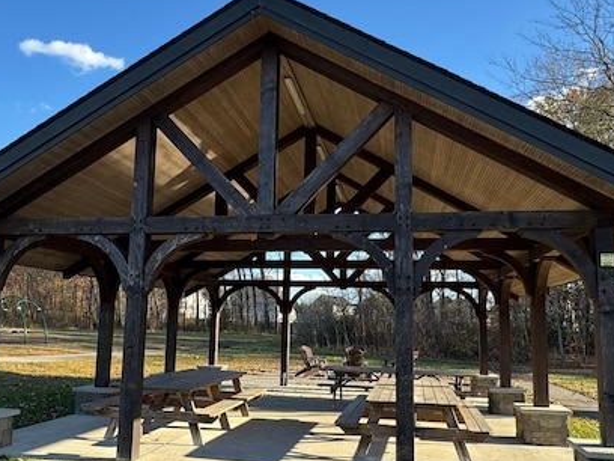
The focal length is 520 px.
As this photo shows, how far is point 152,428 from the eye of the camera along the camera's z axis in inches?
271

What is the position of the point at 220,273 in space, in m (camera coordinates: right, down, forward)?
(-2.02, 1.00, 12.09)

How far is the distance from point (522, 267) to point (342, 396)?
504 cm

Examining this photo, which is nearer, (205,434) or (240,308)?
(205,434)

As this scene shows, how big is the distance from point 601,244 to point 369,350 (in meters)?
21.8

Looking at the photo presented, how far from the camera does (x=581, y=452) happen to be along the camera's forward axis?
15.6ft

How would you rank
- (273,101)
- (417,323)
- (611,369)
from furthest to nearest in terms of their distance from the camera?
(417,323) → (273,101) → (611,369)

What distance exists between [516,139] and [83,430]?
6.55 m

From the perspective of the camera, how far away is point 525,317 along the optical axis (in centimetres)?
2548

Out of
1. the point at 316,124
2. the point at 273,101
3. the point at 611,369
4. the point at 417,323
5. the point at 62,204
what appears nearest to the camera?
the point at 611,369

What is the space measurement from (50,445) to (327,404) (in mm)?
5376

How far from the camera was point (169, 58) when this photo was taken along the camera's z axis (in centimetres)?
537

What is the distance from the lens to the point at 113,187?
7110 millimetres

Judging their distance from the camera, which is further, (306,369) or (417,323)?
(417,323)

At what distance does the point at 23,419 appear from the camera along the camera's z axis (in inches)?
303

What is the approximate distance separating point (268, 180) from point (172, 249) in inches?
50.3

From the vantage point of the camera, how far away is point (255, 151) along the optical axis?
8594 mm

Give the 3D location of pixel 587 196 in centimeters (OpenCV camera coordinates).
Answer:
(271, -32, 514)

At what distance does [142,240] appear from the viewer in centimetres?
571

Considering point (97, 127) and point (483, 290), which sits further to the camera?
point (483, 290)

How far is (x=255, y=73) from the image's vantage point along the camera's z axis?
633cm

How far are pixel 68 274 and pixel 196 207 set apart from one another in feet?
8.89

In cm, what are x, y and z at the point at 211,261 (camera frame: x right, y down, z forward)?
(-203, 66, 1102)
